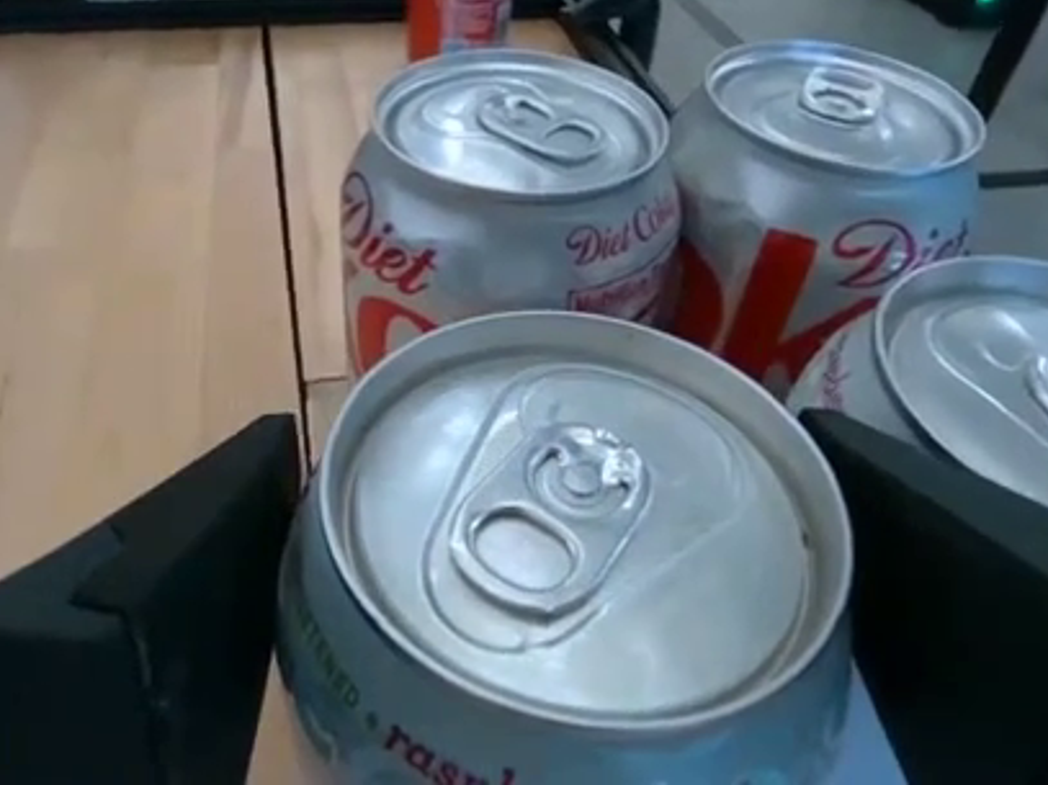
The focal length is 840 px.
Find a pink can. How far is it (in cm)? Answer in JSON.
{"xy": [570, 513], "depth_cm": 8.5}
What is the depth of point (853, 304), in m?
0.154
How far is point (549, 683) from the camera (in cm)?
7.3
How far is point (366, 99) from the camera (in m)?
0.507
